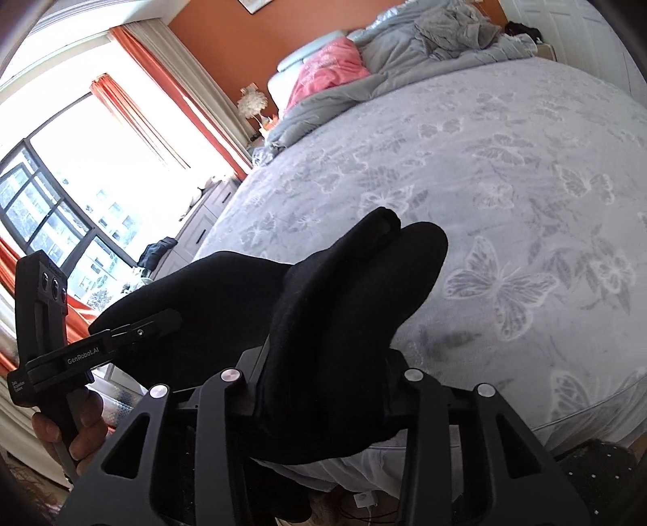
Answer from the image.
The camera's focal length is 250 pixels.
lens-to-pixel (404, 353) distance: 24 centimetres
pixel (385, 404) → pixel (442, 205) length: 34 centimetres
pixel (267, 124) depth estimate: 187 centimetres
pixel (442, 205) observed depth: 34 centimetres
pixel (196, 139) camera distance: 176 centimetres
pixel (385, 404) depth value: 7 centimetres
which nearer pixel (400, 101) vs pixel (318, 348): Pixel (318, 348)
